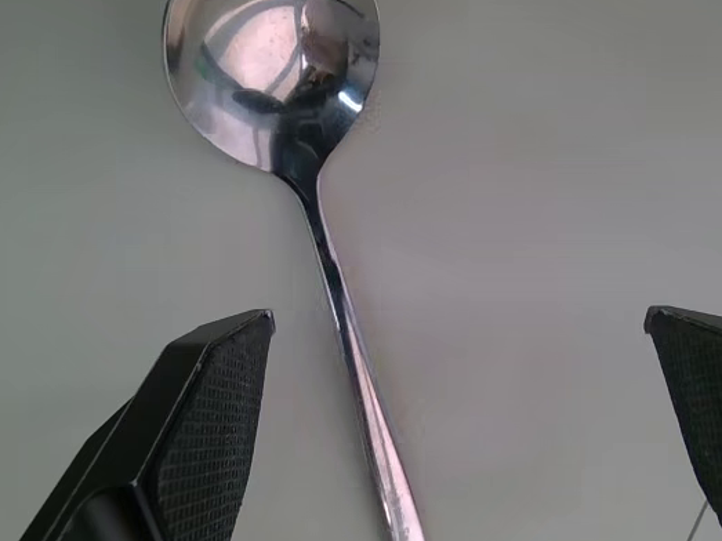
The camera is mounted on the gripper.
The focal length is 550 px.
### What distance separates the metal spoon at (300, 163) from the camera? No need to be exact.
137 millimeters.

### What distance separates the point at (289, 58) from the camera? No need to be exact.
128 millimeters.

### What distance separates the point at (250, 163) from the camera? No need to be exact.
132 millimeters.

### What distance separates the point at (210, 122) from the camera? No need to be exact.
127 millimeters.

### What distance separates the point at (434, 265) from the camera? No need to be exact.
156 millimeters.

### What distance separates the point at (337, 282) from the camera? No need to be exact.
147 millimeters.

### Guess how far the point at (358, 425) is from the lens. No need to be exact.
158 millimeters.

